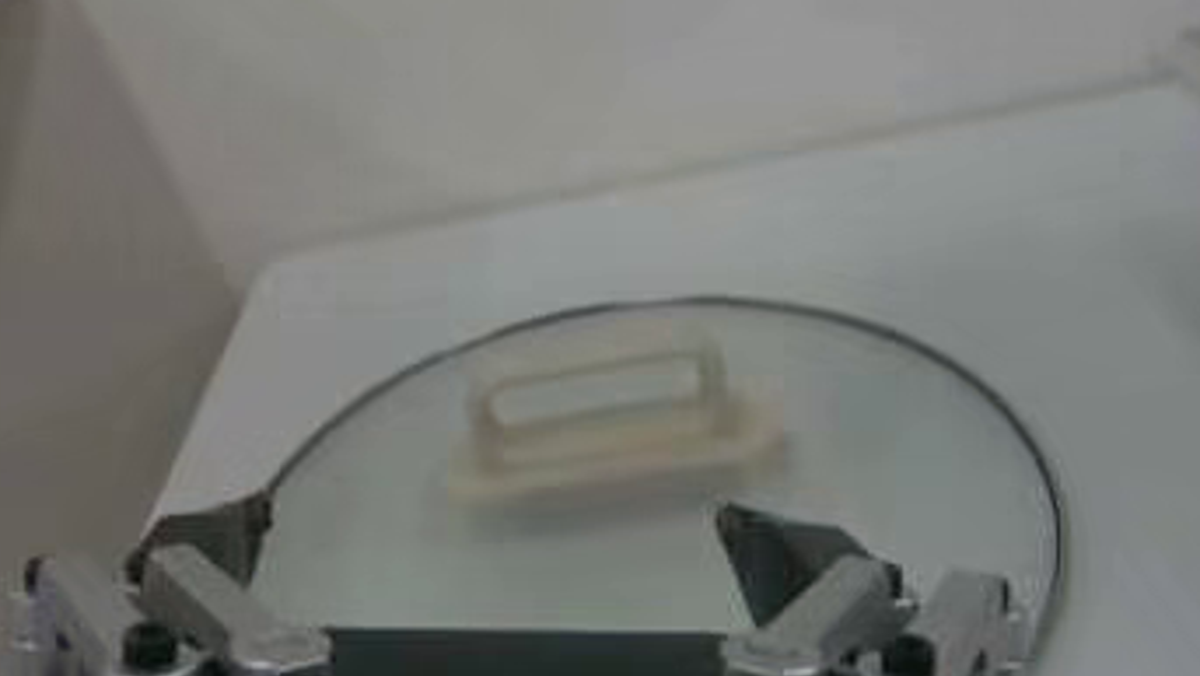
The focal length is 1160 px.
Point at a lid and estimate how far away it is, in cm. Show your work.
Location: (904, 460)
Edges: (292, 464), (1044, 464)
Size in the image = 1044 - 292 = 752 px
True size ≈ 28.0 cm
Depth = focal length * true size / size in the image = 1160 * 28.0 / 752 = 43.2 cm
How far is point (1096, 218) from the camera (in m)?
0.509
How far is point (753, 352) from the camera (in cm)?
47.5
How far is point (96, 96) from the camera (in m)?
0.657
